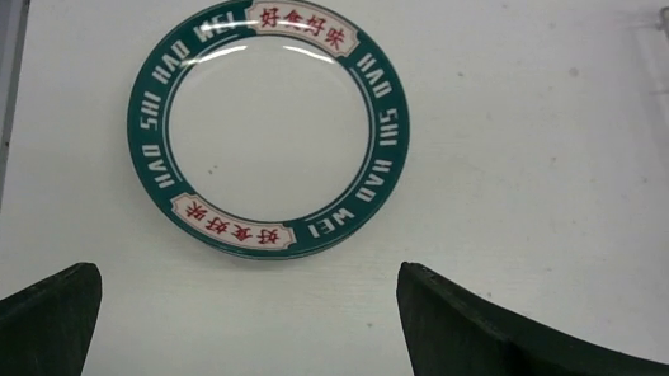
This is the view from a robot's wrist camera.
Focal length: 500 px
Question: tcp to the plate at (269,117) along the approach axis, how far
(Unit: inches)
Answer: Around 8.8in to go.

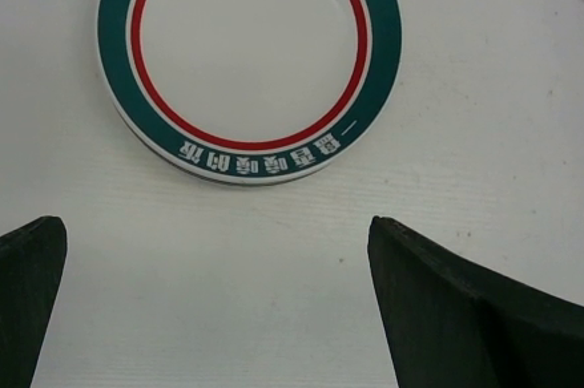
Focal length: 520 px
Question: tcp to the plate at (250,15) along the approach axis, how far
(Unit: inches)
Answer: Around 9.1in to go.

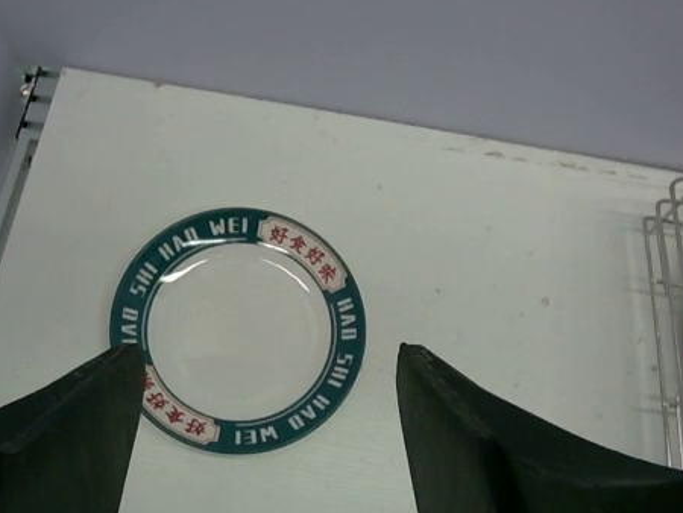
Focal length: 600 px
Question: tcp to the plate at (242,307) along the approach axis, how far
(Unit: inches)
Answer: Around 8.3in to go.

